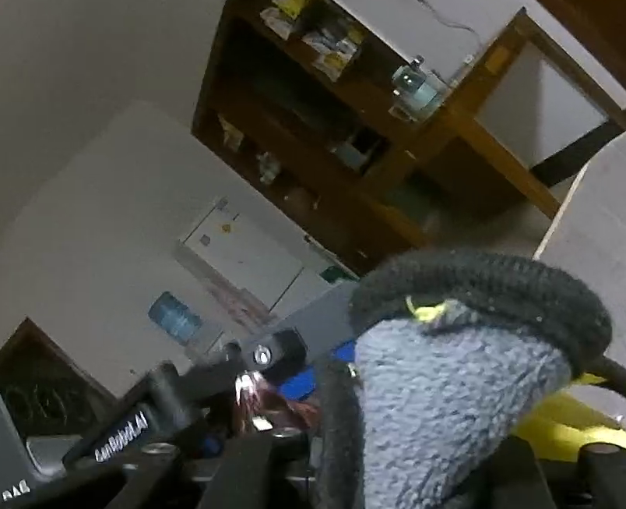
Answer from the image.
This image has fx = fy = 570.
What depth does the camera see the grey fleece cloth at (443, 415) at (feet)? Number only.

0.2

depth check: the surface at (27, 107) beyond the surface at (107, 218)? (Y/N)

N

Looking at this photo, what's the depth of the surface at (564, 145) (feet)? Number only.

8.6

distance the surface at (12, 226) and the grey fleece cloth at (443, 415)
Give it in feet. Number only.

16.5

